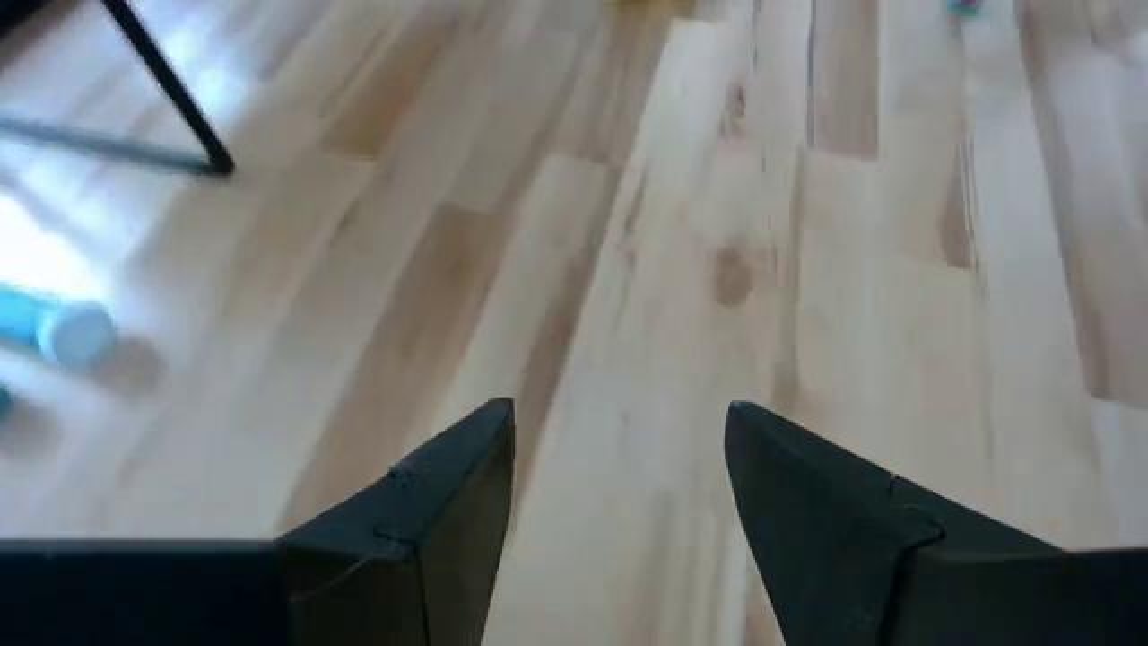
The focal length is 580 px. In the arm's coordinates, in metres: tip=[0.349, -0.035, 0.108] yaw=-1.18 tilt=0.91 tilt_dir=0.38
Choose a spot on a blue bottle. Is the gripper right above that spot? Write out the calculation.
Blue bottle: pixel (51, 331)
Where the gripper would land: (605, 555)
Offset right in the image ≈ -0.218 m
Offset up in the image ≈ 0.078 m
Image right, in the arm's axes = (cos(yaw), sin(yaw)) = (cos(-1.18), sin(-1.18)) = (0.381, -0.925)
Image up, in the arm's axes = (-sin(yaw), cos(yaw)) = (0.925, 0.381)
Move = offset right · image right + offset up · image up = -0.218 · (0.381, -0.925) + 0.078 · (0.925, 0.381) = (-0.011, 0.231) m
New position = tip + move = (0.349, -0.035) + (-0.011, 0.231) = (0.338, 0.196) m
Distance to move = √((-0.011)² + 0.231²) = 0.231 m
Lined up (within 0.02 m)? 0.231 ≥ 0.02, so no
